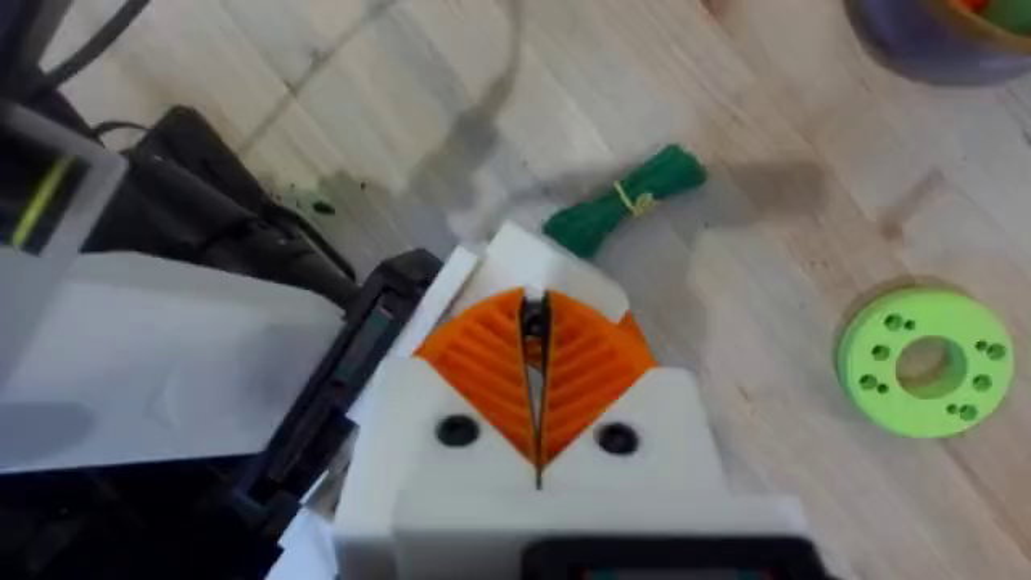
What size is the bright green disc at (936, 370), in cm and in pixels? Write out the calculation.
Actual span: about 9.1 cm
Edge pixels: (870, 304), (984, 418)
Apparent span = sqrt((984 - 870)^2 + (418 - 304)^2) = 161 px
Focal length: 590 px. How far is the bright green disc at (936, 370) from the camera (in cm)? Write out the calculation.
Depth = focal length * actual span / apparent span = 590 * 9.1 / 161 = 33.3 cm
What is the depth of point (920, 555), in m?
0.378
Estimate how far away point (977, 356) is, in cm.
33.5
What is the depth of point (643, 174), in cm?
34.6
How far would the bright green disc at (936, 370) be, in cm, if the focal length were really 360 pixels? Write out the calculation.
Depth = focal length * actual span / apparent span = 360 * 9.1 / 161 = 20.3 cm
